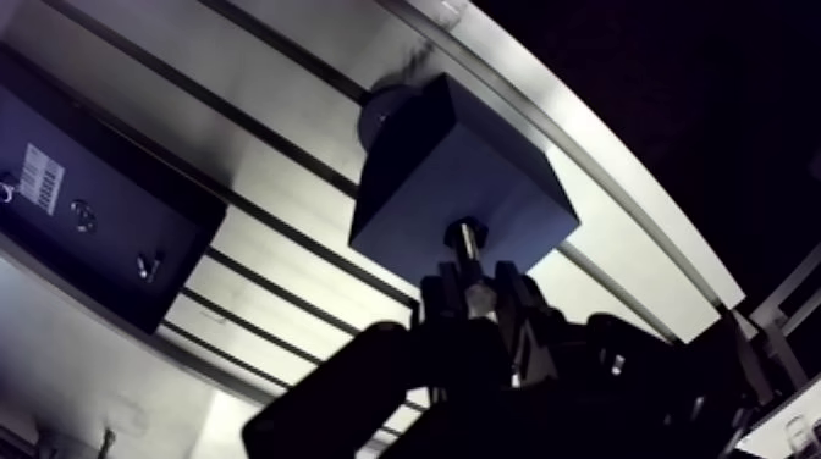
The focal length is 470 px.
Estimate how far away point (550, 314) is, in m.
0.134
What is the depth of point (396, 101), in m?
0.231
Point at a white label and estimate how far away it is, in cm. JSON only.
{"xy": [40, 177], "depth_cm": 26.2}
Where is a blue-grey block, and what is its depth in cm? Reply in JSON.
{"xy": [455, 166], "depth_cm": 18.2}
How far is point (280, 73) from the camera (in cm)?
23.1
